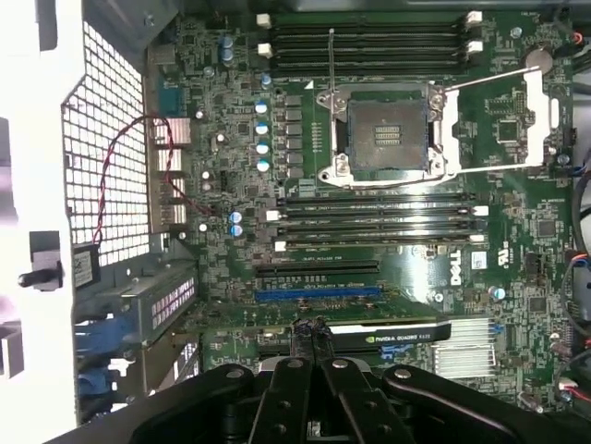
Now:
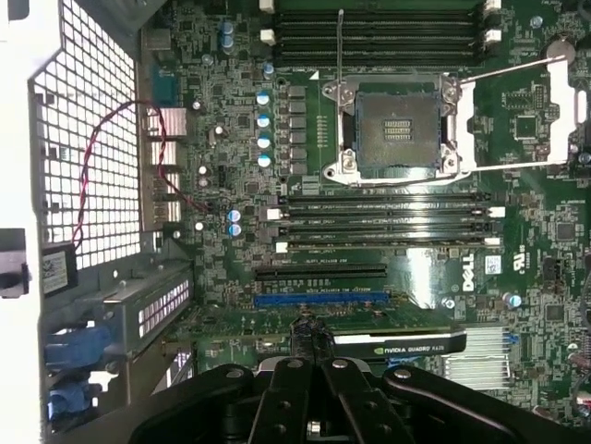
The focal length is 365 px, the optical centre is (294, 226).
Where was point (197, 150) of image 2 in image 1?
[200, 156]
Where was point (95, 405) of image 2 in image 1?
[115, 389]
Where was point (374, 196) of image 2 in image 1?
[366, 197]
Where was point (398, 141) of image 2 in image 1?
[388, 146]
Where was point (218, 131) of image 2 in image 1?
[220, 139]
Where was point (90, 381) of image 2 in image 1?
[109, 367]
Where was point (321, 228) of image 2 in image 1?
[317, 227]
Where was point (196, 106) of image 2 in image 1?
[199, 116]
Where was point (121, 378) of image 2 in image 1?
[138, 364]
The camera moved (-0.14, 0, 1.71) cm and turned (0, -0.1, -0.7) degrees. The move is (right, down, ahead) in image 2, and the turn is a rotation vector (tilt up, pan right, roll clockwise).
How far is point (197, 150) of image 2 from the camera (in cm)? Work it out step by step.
In image 1: (200, 156)
Lens distortion: small
Without the rotation = (200, 156) rotated by (0, 0.1, 0.7) degrees = (202, 155)
Shift in x = 202 - 197 = 5 px, too small to triangulate
Estimated depth ≈ 24.7 cm
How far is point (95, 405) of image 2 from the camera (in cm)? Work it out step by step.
In image 1: (115, 389)
Lens distortion: small
Without the rotation = (115, 389) rotated by (0, 0.1, 0.7) degrees = (114, 387)
Shift in x = 114 - 95 = 19 px
Pixels from centre = 114 - 294 = -180 px
Depth = (focal length × move right - pixels from centre × move ahead) / shift = (365 × (-0.14) - (-180) × 1.71) / 19 = (-51.1 - (-307.8)) / 19 = 256.7 / 19 = 13.5 cm
